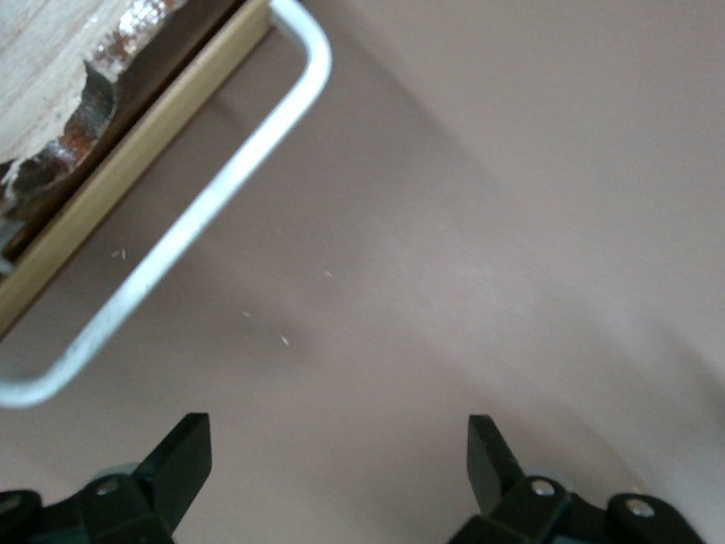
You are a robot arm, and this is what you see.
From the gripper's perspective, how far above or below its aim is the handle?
up 0.21 meters
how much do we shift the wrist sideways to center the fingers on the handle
left 0.04 meters
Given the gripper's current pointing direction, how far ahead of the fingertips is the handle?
0.12 meters
